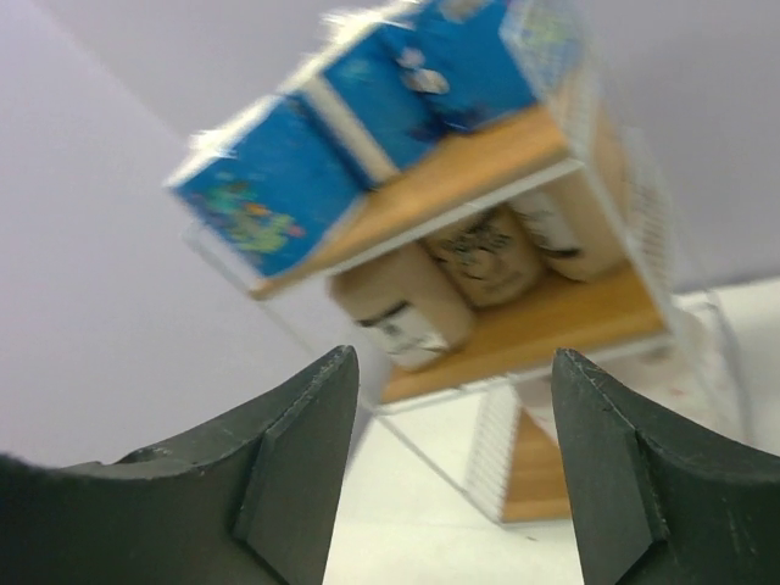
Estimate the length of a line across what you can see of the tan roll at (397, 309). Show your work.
Actual size ~ 8.9 cm
Edges: (366, 335), (442, 274)
Apparent size = sqrt((442 - 366)**2 + (335 - 274)**2) = 97 px
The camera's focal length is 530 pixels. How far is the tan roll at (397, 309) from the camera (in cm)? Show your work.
Depth = focal length * actual size / apparent size = 530 * 8.9 / 97 = 48.6 cm
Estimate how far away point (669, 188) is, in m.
0.632
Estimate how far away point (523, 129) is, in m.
0.346
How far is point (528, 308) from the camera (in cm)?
48.3
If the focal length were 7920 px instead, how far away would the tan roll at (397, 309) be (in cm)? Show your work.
Depth = focal length * actual size / apparent size = 7920 * 8.9 / 97 = 726.7 cm
